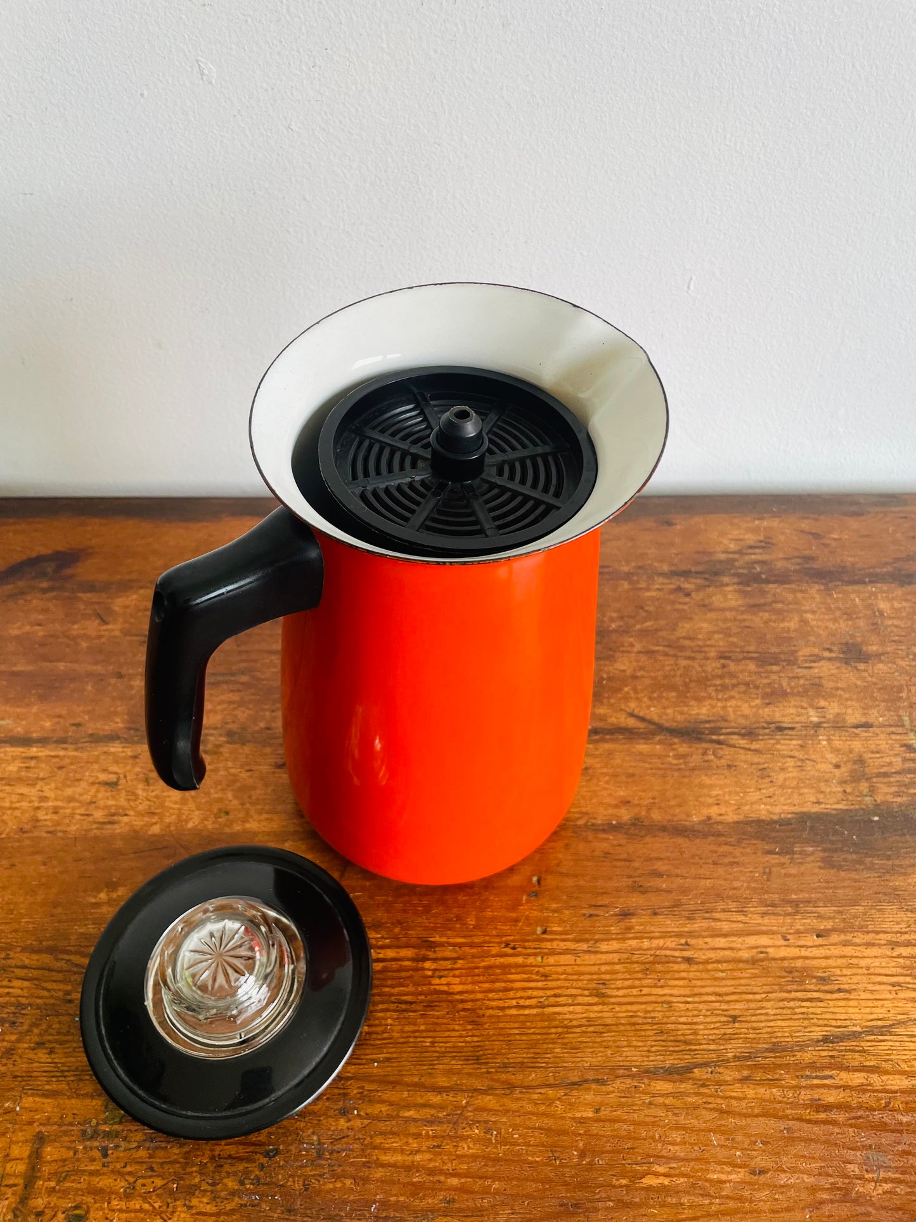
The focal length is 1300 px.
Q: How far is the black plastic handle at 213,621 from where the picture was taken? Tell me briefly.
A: 44.6 centimetres from the camera.
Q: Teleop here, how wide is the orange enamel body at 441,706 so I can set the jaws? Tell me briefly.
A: 12.5 centimetres, roughly.
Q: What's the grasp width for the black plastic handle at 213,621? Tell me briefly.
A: 3.1 centimetres wide.
